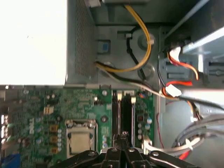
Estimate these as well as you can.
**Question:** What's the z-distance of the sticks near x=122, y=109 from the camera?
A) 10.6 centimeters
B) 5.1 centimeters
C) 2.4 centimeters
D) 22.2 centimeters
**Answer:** D

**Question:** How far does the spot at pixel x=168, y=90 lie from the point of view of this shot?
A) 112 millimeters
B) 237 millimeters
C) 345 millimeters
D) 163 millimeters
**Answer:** D

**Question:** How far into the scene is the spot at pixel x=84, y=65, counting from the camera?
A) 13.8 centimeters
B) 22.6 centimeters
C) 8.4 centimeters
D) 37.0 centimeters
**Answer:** A

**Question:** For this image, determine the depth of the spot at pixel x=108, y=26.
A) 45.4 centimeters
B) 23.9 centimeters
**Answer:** B

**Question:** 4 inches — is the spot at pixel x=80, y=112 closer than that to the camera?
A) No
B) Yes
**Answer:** A

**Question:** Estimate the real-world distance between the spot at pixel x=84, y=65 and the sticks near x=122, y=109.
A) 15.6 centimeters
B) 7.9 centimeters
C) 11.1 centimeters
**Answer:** C

